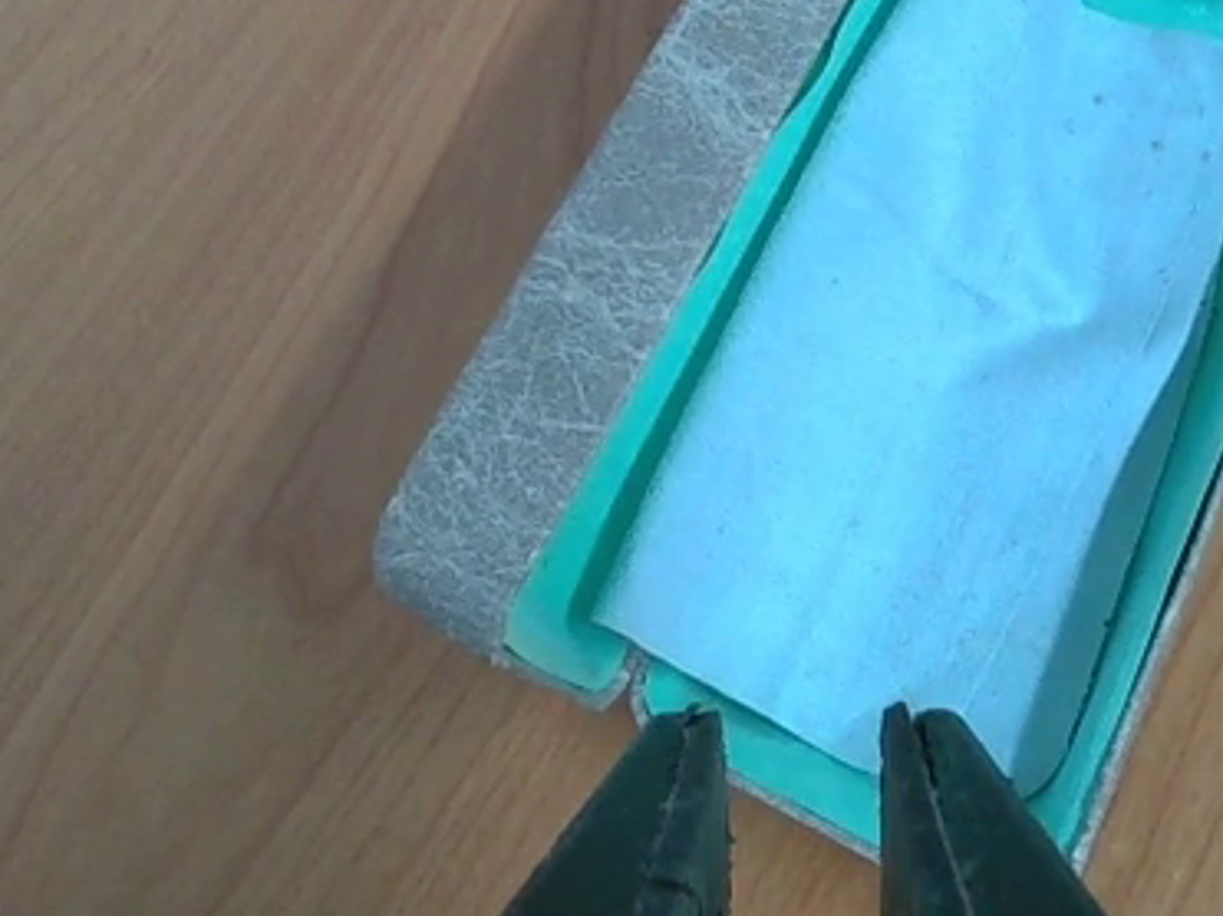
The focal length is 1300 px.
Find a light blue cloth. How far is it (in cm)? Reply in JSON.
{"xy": [871, 518], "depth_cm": 19.5}
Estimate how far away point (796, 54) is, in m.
0.142
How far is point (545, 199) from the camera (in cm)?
23.6
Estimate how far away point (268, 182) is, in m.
0.247
